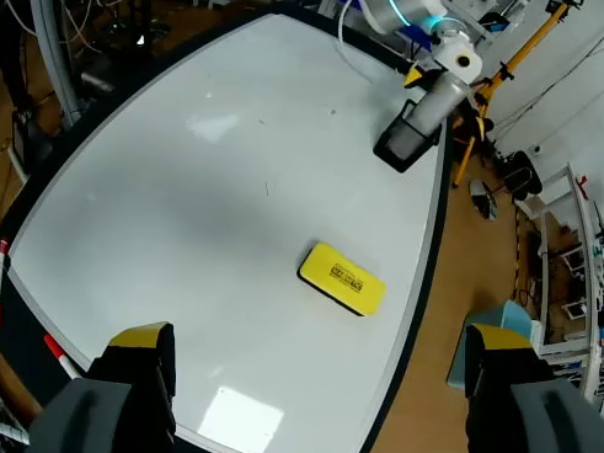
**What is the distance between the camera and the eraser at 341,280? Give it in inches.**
The camera is 12.4 inches from the eraser at 341,280.

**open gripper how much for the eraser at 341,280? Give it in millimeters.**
Roughly 53 millimeters.

